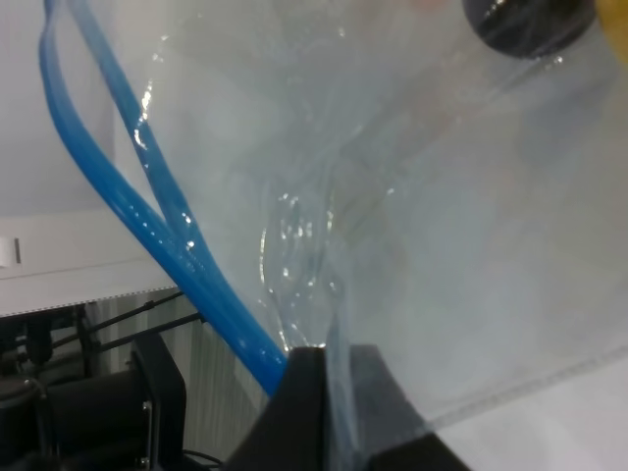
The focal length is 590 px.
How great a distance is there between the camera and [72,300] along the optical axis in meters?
1.006

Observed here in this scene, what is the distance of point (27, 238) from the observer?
2.997ft

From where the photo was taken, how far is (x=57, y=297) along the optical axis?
99.6 cm

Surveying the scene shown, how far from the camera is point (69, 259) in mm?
969

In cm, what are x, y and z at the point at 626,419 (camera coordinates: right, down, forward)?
(4.6, 2.7, 8.8)

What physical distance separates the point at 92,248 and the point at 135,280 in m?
0.100

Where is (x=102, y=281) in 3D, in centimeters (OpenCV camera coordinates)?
(-35.6, 7.1, 101.3)

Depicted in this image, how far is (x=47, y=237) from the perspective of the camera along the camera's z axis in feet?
3.033

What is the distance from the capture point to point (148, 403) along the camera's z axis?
1.947ft

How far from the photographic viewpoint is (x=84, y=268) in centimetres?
99.2

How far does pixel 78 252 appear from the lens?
0.966 m

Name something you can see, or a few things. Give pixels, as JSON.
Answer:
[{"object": "blue strip", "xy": [163, 183]}]
